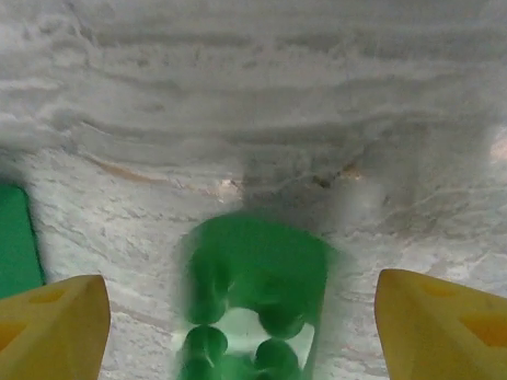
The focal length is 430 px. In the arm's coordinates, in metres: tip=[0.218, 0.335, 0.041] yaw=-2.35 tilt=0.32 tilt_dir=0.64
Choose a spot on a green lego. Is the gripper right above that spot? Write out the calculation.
Green lego: at (253, 290)
Going straight down, the gripper lands at: (242, 293)
Offset right in the image ≈ 0.002 m
Offset up in the image ≈ 0.002 m
Image right, in the arm's axes = (cos(yaw), sin(yaw)) = (cos(-2.35), sin(-2.35)) = (-0.703, -0.711)
Image up, in the arm's axes = (-sin(yaw), cos(yaw)) = (0.711, -0.703)
Move = offset right × image right + offset up × image up = 0.002 × (-0.703, -0.711) + 0.002 × (0.711, -0.703) = (0.000, -0.003) m
Goal = tip + move = (0.218, 0.335) + (0.000, -0.003) = (0.218, 0.332) m
Length of the move = √(0.000² + (-0.003)²) = 0.003 m
Lined up (within 0.02 m)? 0.003 < 0.02, so yes
